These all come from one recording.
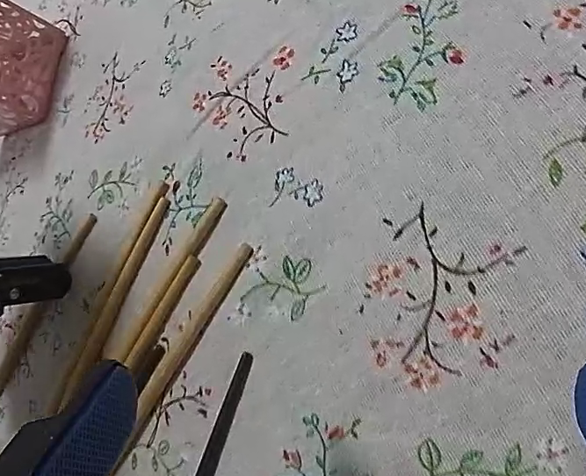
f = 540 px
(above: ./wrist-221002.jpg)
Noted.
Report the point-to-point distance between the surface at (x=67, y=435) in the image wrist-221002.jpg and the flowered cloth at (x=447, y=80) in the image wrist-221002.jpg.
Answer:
approx 15.1 cm
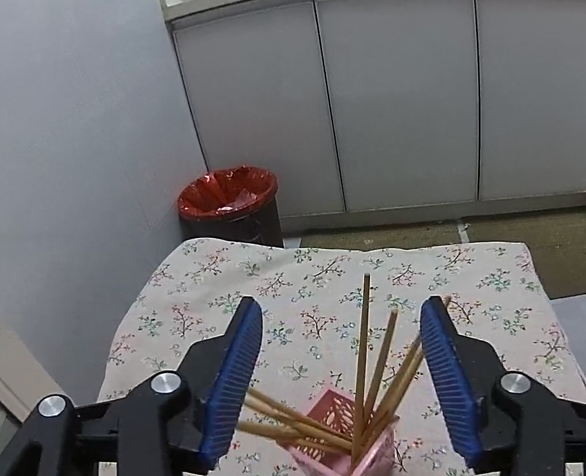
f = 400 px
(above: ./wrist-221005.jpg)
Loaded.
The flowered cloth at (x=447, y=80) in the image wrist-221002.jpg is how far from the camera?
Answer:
It's 17.0 cm away.
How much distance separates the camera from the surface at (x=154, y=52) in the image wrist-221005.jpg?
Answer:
The camera is 89.9 cm from the surface at (x=154, y=52) in the image wrist-221005.jpg.
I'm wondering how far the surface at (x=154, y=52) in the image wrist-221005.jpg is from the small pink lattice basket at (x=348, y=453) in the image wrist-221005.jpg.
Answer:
It comes to 96.5 cm.
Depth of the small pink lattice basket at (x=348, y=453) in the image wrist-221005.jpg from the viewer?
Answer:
That's 33.7 cm.
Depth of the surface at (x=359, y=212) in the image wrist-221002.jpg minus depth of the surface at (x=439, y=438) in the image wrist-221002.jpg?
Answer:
The gap is 3.1 cm.
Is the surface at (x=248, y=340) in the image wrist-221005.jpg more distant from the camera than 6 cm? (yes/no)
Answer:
Yes.
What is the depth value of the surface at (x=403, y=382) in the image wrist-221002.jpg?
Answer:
I'd say 15.9 cm.
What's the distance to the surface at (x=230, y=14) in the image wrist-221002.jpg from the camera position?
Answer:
Close to 24.1 cm.
